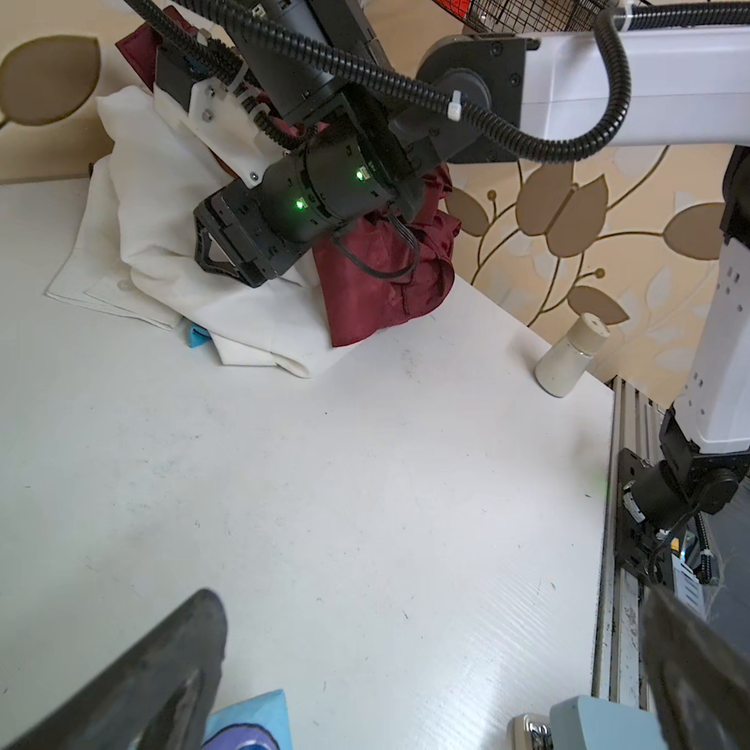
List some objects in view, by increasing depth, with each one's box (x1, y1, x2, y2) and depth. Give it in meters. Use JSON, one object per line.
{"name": "white cloth", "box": [98, 86, 352, 378], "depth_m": 0.375}
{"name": "white cloth", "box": [46, 156, 181, 329], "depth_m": 0.385}
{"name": "dark red cloth", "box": [115, 5, 197, 91], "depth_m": 0.403}
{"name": "dark red cloth", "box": [312, 166, 461, 347], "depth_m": 0.441}
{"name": "white salt shaker", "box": [534, 312, 609, 398], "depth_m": 0.610}

